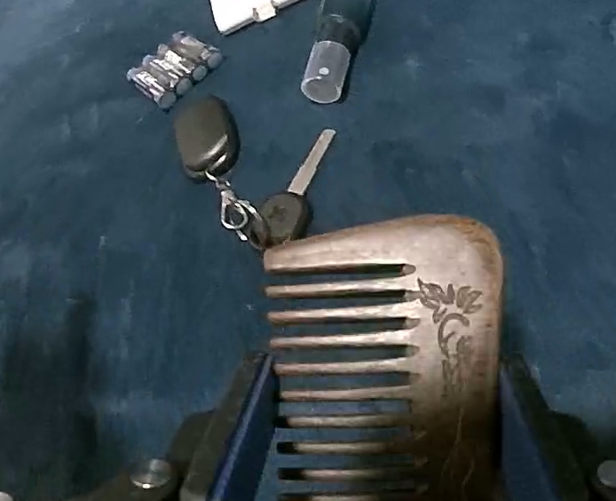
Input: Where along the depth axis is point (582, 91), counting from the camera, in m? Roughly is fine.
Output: About 0.22 m
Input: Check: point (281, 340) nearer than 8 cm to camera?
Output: No
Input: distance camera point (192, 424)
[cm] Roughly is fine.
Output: About 10 cm
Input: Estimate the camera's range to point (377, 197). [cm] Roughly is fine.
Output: About 24 cm
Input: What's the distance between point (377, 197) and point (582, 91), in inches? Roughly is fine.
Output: About 4 in
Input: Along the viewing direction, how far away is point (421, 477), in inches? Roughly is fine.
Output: About 4 in
